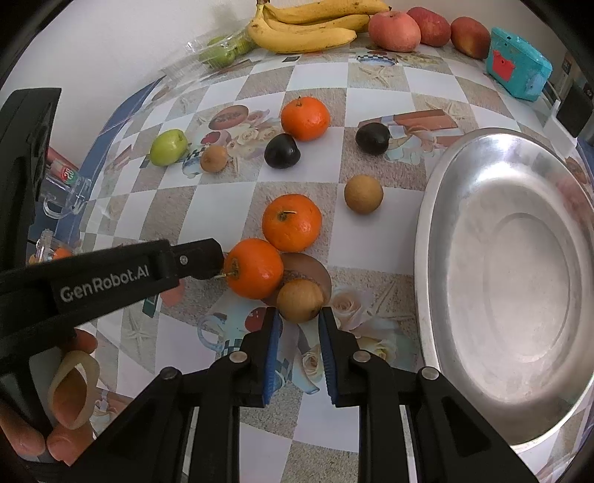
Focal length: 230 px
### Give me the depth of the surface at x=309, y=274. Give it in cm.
Close to 14.8 cm.

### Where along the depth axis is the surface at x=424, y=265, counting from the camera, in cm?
Estimated at 9.9 cm.

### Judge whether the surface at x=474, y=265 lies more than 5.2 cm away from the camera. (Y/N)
Y

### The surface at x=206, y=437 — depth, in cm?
I'd estimate 4.2 cm.

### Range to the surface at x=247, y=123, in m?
0.206 m or so.

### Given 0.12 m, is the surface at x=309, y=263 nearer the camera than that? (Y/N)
N

